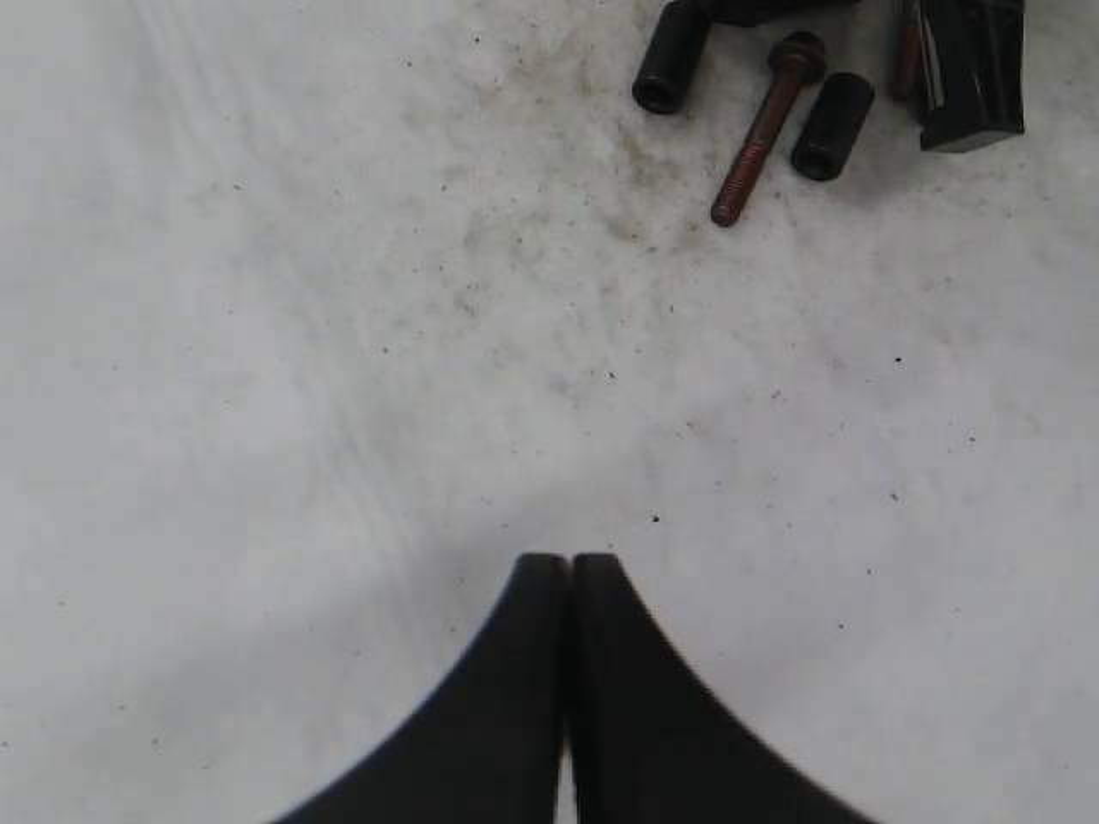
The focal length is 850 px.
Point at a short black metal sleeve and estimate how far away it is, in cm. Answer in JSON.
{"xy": [833, 124], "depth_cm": 28.6}
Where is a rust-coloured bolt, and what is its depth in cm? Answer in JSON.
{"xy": [795, 59], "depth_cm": 29.2}
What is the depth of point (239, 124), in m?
0.259
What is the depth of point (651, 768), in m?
0.068
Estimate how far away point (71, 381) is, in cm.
23.1
